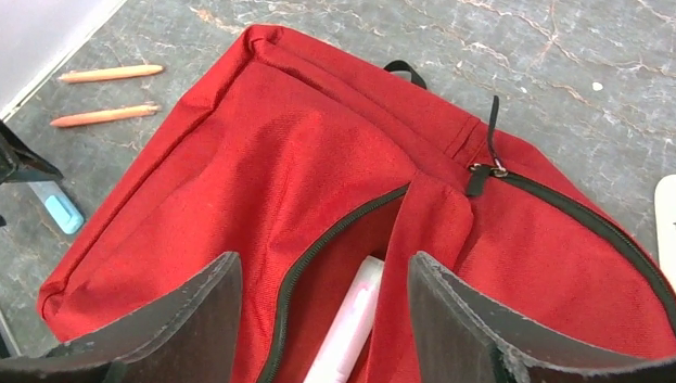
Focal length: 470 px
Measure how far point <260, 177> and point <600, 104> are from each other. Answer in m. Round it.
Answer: about 0.28 m
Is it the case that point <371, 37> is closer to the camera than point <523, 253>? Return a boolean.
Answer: false
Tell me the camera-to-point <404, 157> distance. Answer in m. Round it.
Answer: about 0.29 m
